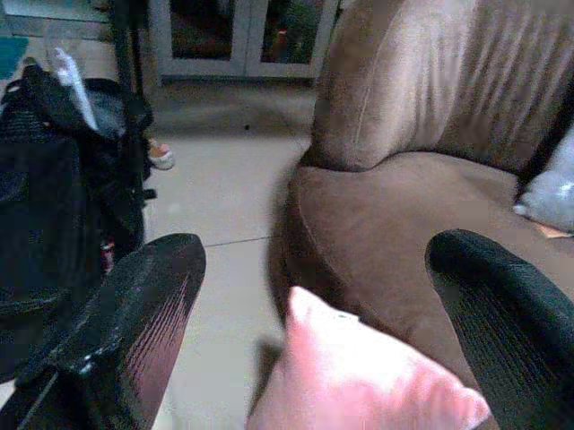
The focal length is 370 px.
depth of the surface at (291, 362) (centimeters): 51.8
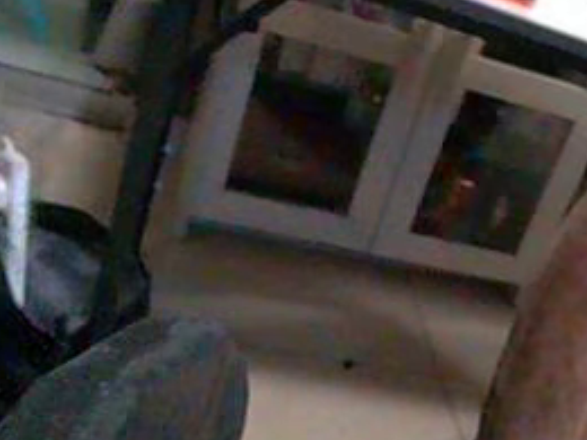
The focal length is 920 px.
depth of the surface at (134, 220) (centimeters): 98.7
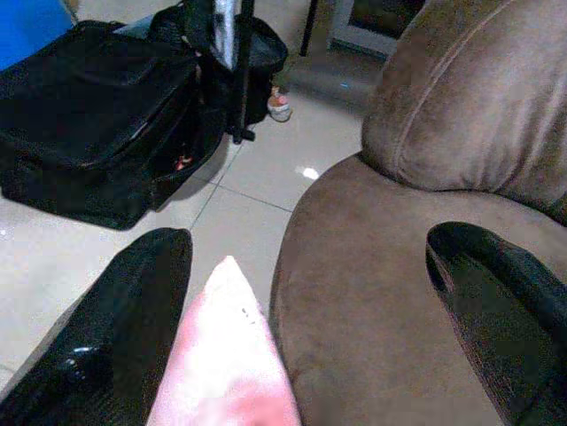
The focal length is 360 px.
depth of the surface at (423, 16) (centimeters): 45.1
